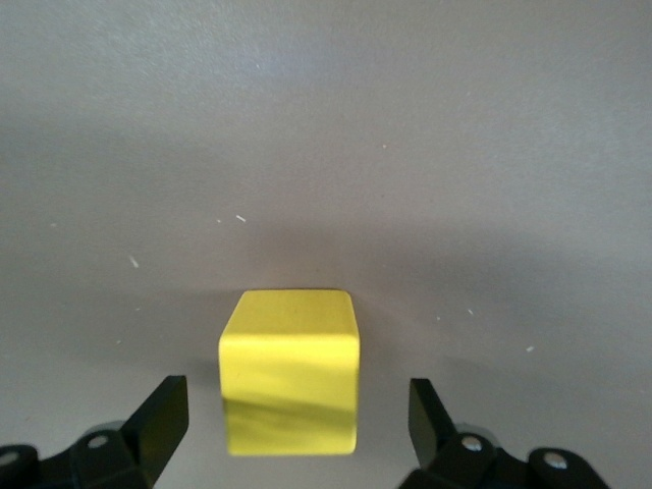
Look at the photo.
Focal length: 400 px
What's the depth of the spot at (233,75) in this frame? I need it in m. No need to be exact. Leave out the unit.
0.16
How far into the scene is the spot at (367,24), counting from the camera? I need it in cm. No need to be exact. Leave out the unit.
16
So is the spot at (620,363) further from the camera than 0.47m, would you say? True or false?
False.
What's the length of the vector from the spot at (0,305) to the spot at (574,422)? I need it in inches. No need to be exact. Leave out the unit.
11
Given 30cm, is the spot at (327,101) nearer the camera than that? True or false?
True.
